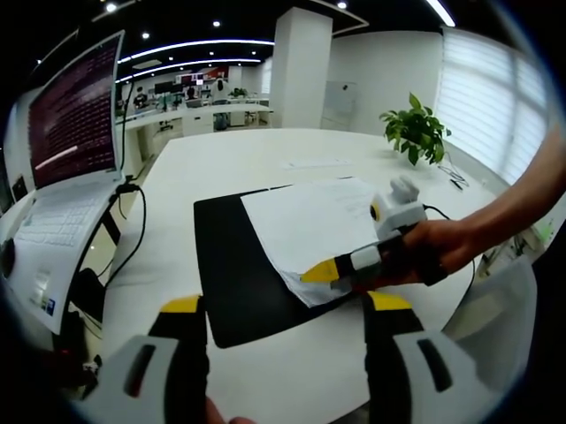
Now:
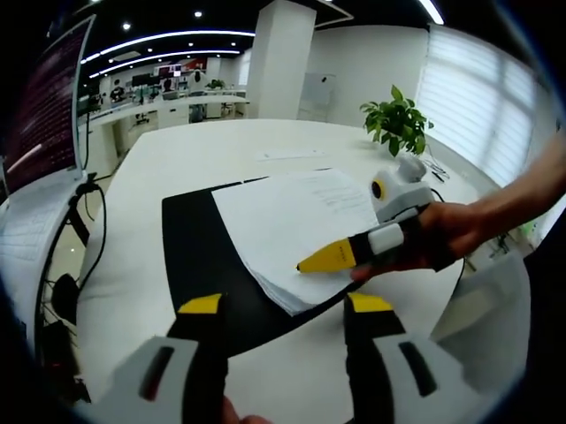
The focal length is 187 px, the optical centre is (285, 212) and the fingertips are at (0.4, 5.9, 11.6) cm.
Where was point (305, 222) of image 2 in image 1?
[327, 226]
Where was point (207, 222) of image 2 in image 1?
[236, 224]
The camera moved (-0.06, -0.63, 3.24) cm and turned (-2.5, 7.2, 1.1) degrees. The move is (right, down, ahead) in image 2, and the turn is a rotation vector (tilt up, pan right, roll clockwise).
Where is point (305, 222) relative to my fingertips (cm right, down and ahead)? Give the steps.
Same point in image 1: (327, 226)
Lens distortion: small
Without the rotation = (327, 226) rotated by (2.5, -7.2, -1.1) degrees = (303, 217)
Disparity in y = 217 - 222 = -5 px, too small to triangulate
Estimated depth ≈ 33.2 cm
Right of the camera = (x - centre x) × depth / focal length = (305 - 285) × 33.2 / 187 = 3.6 cm
Down from the camera = (y - centre y) × depth / focal length = (222 - 212) × 33.2 / 187 = 1.8 cm
From the fingertips = (right, down, depth) - fingertips = (3.6, 1.8, 33.2) - (0.4, 5.9, 11.6) = (3.2, -4.1, 21.6) cm
Is that point where the fingertips would close? no
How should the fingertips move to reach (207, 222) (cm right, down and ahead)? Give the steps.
Same point in image 1: (236, 224)
Lens distortion: small
Without the rotation = (236, 224) rotated by (2.5, -7.2, -1.1) degrees = (210, 217)
Disparity in y = 217 - 222 = -5 px, too small to triangulate
Estimated depth ≈ 30.4 cm
Right of the camera ≈ -13.5 cm
Down from the camera ≈ 1.7 cm
From the fingertips = (right, down, depth) - fingertips = (-13.5, 1.7, 30.4) - (0.4, 5.9, 11.6) = (-13.9, -4.2, 18.8) cm
Is that point where the fingertips would close? no
